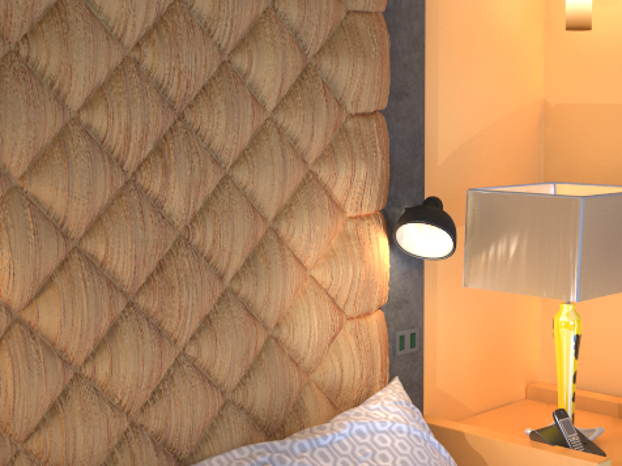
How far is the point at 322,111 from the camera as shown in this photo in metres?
3.18

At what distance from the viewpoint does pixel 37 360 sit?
8.70 ft

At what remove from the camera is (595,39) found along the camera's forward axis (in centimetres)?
388

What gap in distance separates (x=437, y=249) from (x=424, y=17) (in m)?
0.71

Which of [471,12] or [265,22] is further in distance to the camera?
[471,12]

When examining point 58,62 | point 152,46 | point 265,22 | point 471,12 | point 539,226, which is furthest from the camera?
point 471,12

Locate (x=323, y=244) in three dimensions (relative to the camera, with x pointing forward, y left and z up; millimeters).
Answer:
(3232, -36, -32)

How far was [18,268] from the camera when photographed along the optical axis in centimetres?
260

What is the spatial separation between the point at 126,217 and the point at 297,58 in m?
0.67

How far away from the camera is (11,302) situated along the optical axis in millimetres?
2622

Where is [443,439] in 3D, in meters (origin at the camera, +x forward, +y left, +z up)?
(3.60, -0.41, -0.64)

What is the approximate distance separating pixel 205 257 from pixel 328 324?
18.1 inches

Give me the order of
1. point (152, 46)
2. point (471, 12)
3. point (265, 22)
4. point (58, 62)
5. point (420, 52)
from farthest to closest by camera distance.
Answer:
point (471, 12) > point (420, 52) > point (265, 22) > point (152, 46) > point (58, 62)

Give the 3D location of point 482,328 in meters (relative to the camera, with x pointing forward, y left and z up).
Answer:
(3.91, -0.58, -0.32)

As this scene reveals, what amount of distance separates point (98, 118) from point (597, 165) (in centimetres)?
189

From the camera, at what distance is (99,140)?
275 centimetres

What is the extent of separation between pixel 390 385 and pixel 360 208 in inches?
21.0

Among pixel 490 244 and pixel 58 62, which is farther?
pixel 490 244

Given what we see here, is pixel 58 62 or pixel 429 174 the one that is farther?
pixel 429 174

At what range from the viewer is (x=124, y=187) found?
2804 mm

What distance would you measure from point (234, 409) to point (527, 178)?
4.90 ft

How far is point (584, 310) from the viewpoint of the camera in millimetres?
3999

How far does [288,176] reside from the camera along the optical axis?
311 centimetres
